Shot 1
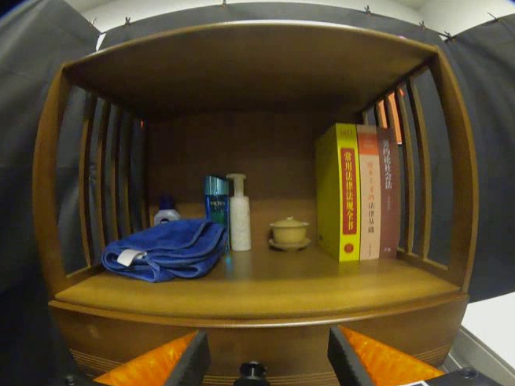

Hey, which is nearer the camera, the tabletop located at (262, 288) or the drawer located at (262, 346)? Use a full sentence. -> Looking at the tabletop located at (262, 288) and the drawer located at (262, 346), what sits nearer the lens is the drawer.
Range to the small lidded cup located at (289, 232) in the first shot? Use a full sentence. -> The camera is separated from the small lidded cup located at (289, 232) in the first shot by 55.6 cm.
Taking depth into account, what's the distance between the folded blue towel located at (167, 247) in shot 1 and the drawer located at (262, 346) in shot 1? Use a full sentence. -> The real-world distance between the folded blue towel located at (167, 247) in shot 1 and the drawer located at (262, 346) in shot 1 is approximately 23.2 cm.
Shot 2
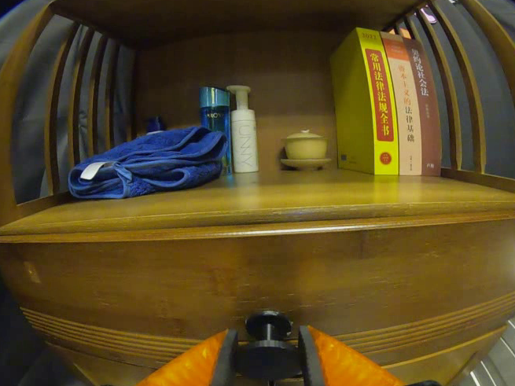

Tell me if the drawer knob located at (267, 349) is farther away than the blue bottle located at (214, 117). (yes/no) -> no
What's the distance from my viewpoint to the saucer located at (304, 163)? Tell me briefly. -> The depth of the saucer located at (304, 163) is 45.4 cm.
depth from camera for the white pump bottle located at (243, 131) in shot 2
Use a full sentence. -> The camera's distance to the white pump bottle located at (243, 131) in shot 2 comes out to 48.3 cm.
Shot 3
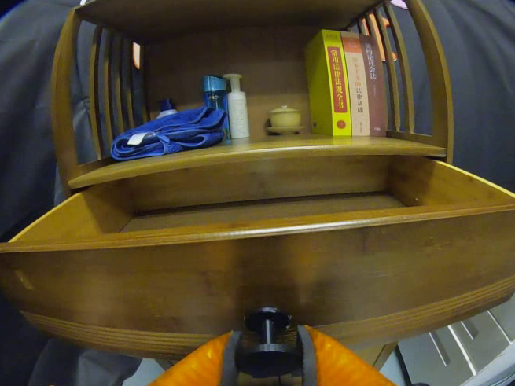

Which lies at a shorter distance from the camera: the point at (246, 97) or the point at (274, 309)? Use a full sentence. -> Between the point at (246, 97) and the point at (274, 309), the one that comes first in depth is the point at (274, 309).
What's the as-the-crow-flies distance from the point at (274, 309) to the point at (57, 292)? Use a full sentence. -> Measured point to point, the point at (274, 309) and the point at (57, 292) are 17.2 cm apart.
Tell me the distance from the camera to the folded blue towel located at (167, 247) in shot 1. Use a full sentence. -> The z-distance from the camera to the folded blue towel located at (167, 247) in shot 1 is 38.6 cm.
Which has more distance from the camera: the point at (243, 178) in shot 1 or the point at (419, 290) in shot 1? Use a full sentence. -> Comparing the point at (419, 290) in shot 1 with the point at (243, 178) in shot 1, the object at greater depth is the point at (243, 178) in shot 1.
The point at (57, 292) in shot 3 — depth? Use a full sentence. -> The distance between the lens and the point at (57, 292) in shot 3 is 14.3 cm.
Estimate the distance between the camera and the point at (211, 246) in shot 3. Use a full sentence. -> The point at (211, 246) in shot 3 sits 12.6 cm from the camera.
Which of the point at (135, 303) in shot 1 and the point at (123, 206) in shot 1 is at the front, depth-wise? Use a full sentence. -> Depth-wise, of the point at (135, 303) in shot 1 and the point at (123, 206) in shot 1, the nearer is the point at (135, 303) in shot 1.
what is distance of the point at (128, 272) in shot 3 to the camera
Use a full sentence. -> Measured from the camera, the point at (128, 272) in shot 3 is 13.2 cm away.
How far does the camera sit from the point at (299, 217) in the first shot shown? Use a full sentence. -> The point at (299, 217) in the first shot shown sits 64.8 cm from the camera.
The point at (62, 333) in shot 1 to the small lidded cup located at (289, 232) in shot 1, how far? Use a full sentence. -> Taking depth into account, the point at (62, 333) in shot 1 and the small lidded cup located at (289, 232) in shot 1 are 50.0 cm apart.
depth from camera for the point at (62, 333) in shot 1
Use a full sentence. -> The point at (62, 333) in shot 1 is at a depth of 24.0 cm.
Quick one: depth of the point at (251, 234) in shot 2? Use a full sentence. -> The point at (251, 234) in shot 2 has a depth from the camera of 14.5 cm.
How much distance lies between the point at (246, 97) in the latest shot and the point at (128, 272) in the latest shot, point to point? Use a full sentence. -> The real-world distance between the point at (246, 97) in the latest shot and the point at (128, 272) in the latest shot is approximately 63.9 cm.
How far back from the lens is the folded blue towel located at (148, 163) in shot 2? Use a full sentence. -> The folded blue towel located at (148, 163) in shot 2 is at a depth of 25.7 cm.
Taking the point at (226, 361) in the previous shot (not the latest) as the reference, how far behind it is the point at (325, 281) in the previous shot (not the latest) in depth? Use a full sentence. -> Along the depth axis, the point at (325, 281) in the previous shot (not the latest) lies beyond the point at (226, 361) in the previous shot (not the latest) by 4.9 cm.
